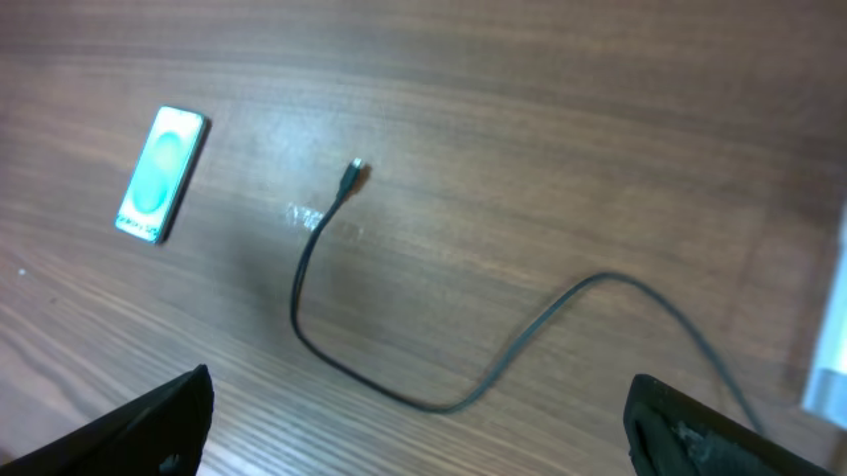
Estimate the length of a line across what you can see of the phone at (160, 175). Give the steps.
Physical size ≈ 14.3 cm
Edges: (137, 236), (186, 111)
Size in the image = sqrt((186 - 137)^2 + (236 - 111)^2) = 134 px
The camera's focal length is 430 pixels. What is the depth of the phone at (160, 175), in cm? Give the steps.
Distance from the camera = focal length * physical size / size in the image = 430 * 14.3 / 134 = 45.9 cm
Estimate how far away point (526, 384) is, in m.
0.326
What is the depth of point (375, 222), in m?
0.385
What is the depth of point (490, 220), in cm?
35.6
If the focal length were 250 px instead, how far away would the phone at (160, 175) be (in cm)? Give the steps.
Distance from the camera = focal length * physical size / size in the image = 250 * 14.3 / 134 = 26.7 cm
